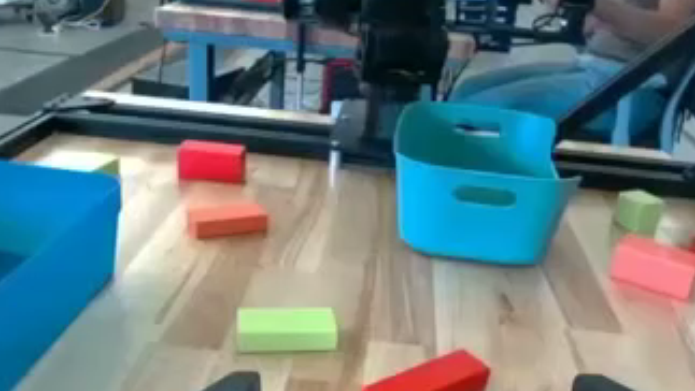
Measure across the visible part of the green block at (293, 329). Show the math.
True size ≈ 6.0 cm
Edge pixels: (237, 329), (336, 329)
Apparent size = 336 − 237 = 99 px
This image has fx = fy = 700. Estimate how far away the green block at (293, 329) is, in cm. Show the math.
Distance = focal length × true size ÷ apparent size = 700 × 6.0 ÷ 99 = 42.4 cm
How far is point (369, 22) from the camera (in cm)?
64.9
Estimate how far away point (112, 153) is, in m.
0.708
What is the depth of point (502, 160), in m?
0.698
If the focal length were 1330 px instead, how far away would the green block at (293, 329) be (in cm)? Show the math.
Distance = focal length × true size ÷ apparent size = 1330 × 6.0 ÷ 99 = 80.6 cm
